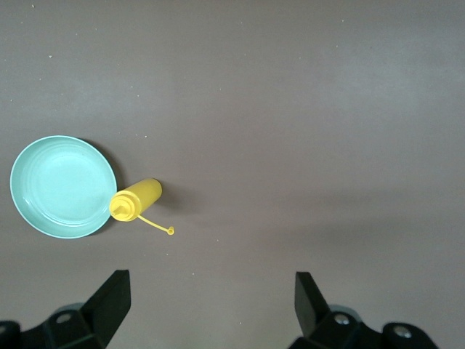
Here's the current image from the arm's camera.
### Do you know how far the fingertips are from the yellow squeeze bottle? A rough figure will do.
280 mm

